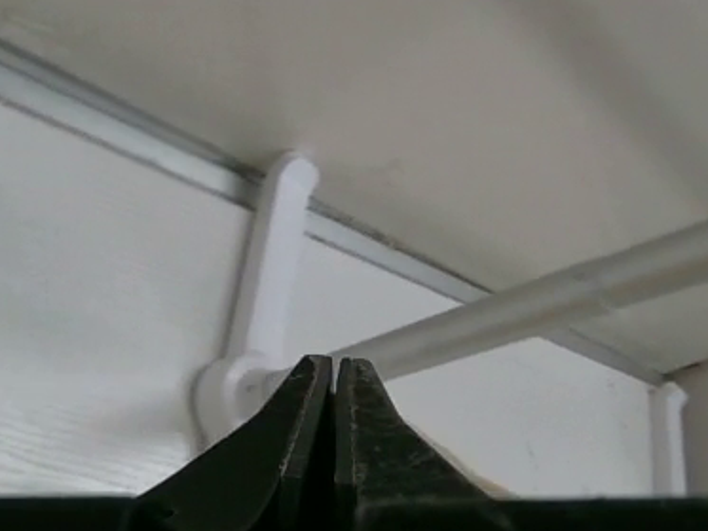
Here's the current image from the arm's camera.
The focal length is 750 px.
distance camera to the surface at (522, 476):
63.0 centimetres
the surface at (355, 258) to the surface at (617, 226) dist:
22.0 centimetres
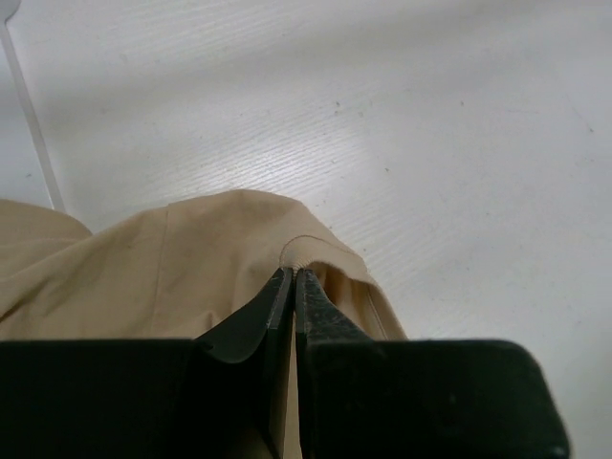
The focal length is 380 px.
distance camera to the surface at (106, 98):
23.5 centimetres
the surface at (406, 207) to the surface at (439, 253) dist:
4.1 centimetres
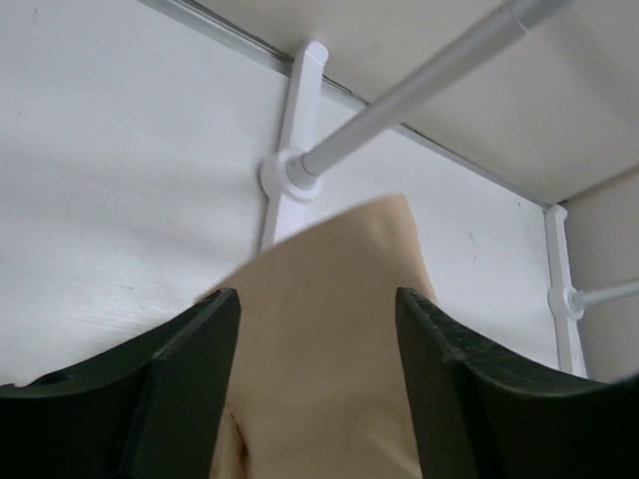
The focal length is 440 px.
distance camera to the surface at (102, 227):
33.0 centimetres
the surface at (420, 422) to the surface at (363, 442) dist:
10.2 centimetres
